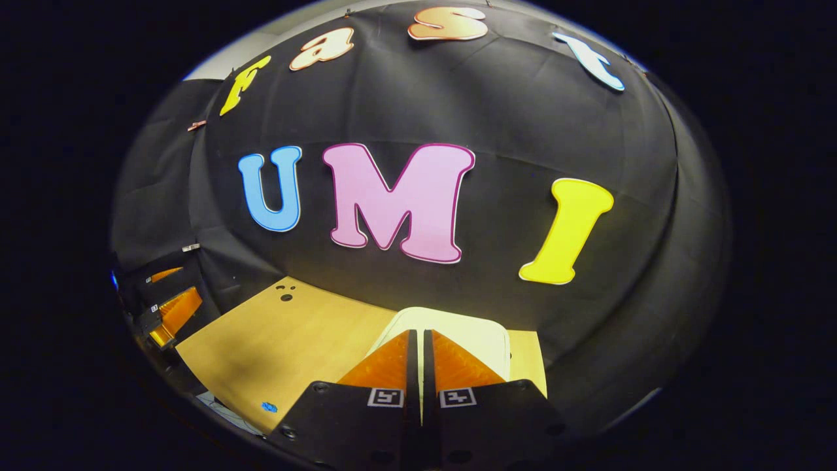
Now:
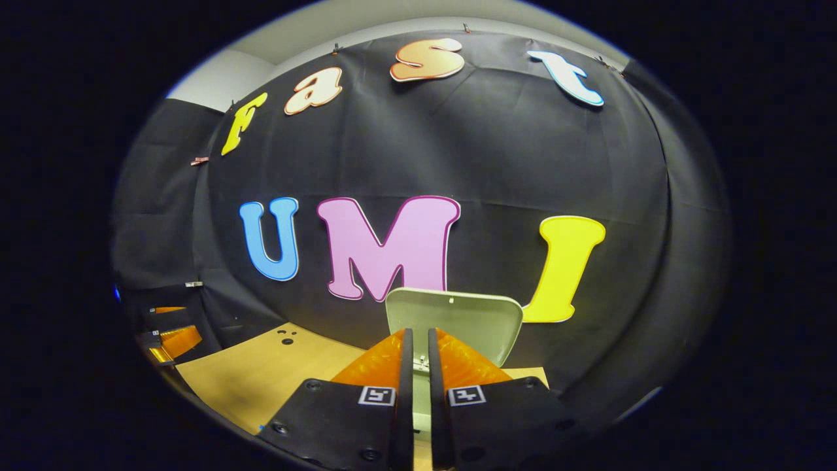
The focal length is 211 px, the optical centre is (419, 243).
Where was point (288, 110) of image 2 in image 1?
[293, 66]
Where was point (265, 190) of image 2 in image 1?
[267, 141]
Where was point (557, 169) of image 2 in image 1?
[573, 136]
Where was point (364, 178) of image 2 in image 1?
[375, 124]
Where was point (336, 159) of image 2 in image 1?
[346, 106]
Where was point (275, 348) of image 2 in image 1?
[274, 307]
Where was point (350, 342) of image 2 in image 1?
[351, 295]
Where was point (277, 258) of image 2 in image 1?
[278, 208]
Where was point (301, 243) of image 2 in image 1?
[304, 191]
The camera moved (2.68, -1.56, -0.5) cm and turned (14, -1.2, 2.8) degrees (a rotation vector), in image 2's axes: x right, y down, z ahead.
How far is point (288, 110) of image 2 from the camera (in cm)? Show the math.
Match in image 1: (293, 66)
Lens distortion: too large to triangulate
Estimated depth ≈ 43.9 cm
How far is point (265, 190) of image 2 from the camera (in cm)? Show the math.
Match in image 1: (267, 141)
Lens distortion: too large to triangulate
Estimated depth ≈ 50.4 cm
